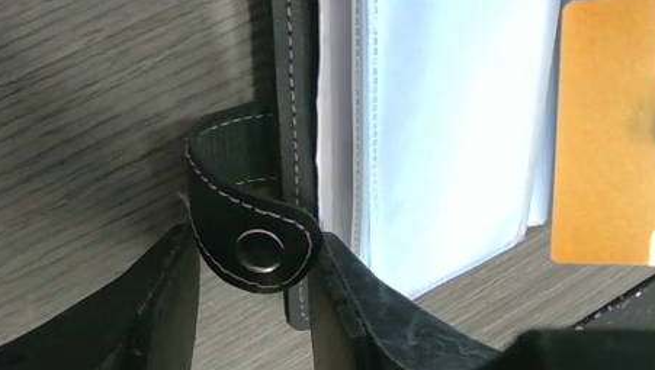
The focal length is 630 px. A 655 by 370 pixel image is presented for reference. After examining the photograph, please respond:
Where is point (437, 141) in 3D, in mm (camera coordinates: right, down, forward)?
(26, -11, 153)

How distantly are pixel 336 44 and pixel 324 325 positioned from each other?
0.059 meters

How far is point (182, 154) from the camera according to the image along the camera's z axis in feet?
0.449

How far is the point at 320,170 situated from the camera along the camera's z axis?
144 millimetres

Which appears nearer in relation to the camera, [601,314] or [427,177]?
[427,177]

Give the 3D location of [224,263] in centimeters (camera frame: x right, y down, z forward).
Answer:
(-2.2, 1.7, 13.2)

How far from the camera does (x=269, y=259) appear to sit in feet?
0.427

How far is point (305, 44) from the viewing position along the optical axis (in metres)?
0.128

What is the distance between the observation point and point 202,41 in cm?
12.6

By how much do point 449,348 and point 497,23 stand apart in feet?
0.300

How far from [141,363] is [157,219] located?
7.2cm

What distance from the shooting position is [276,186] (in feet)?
0.487

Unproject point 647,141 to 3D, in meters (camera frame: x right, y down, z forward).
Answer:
(0.082, -0.012, 0.172)

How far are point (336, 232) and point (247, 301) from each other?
0.034 m

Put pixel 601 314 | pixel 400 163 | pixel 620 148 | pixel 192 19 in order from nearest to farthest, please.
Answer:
1. pixel 192 19
2. pixel 400 163
3. pixel 620 148
4. pixel 601 314

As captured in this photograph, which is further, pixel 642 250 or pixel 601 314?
pixel 601 314

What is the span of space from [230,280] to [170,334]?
0.122 ft

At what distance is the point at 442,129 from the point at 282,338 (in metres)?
0.078

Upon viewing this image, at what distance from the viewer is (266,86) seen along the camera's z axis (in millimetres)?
138

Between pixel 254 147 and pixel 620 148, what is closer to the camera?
pixel 254 147

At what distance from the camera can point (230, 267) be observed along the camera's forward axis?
0.132m

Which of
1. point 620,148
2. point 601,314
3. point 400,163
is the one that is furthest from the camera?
point 601,314

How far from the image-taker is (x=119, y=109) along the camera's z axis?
125mm
